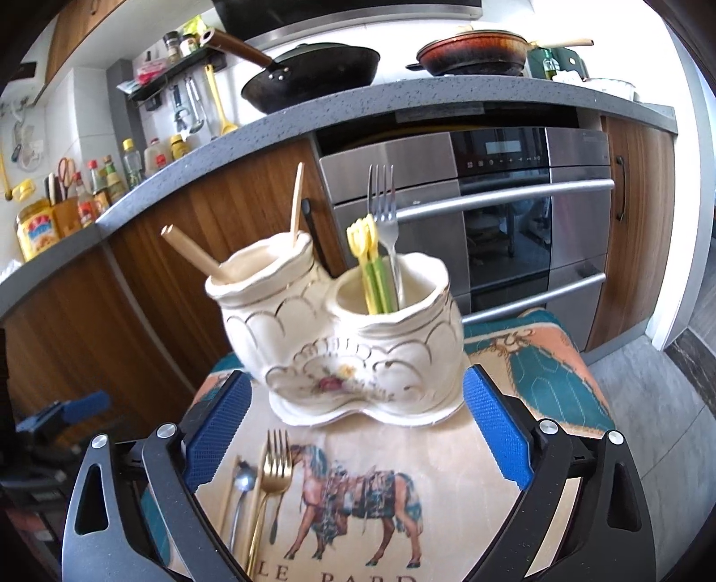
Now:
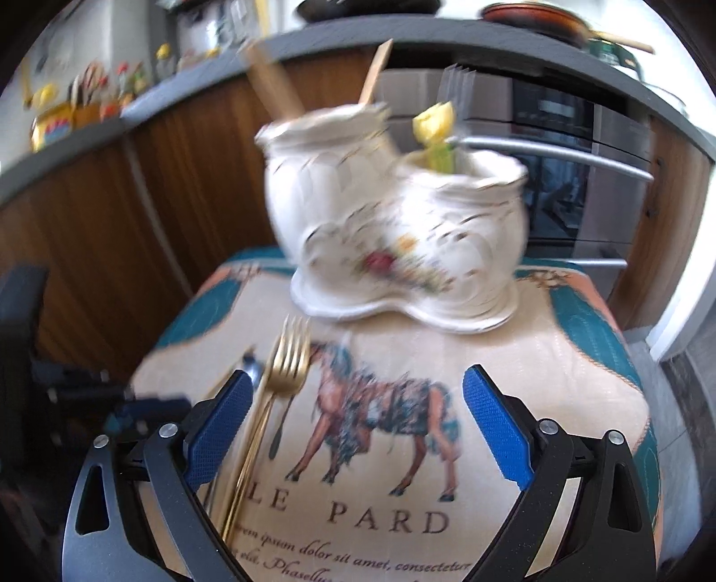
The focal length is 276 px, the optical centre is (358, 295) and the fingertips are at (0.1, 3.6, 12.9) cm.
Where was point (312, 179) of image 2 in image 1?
[255, 334]
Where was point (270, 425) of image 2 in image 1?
[267, 518]
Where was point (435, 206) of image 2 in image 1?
[362, 341]
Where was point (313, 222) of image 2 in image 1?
[266, 364]
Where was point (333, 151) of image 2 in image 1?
[267, 308]
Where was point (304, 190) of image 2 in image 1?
[253, 339]
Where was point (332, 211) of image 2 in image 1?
[279, 356]
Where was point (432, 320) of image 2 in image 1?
[388, 421]
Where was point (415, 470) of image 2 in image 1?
[385, 545]
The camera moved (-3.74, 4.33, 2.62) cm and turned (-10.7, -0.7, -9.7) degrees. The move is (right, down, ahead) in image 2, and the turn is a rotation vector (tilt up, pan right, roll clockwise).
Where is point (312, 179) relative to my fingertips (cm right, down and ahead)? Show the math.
Match in image 1: (255, 334)
Lens distortion: too large to triangulate
Depth ≈ 13.9 cm
Right of the camera ≈ -2.5 cm
Down from the camera ≈ -6.3 cm
Offset = (right, down, depth) − fingertips = (-2.5, -6.3, 13.9) − (0.1, 3.6, 12.9) = (-2.6, -9.9, 1.0) cm
Between the fingers? no
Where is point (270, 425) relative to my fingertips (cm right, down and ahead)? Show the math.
Match in image 1: (267, 518)
Lens distortion: too large to triangulate
Depth ≈ 15.8 cm
Right of the camera ≈ -5.7 cm
Down from the camera ≈ 8.4 cm
Offset = (right, down, depth) − fingertips = (-5.7, 8.4, 15.8) − (0.1, 3.6, 12.9) = (-5.8, 4.8, 2.9) cm
Between the fingers? no
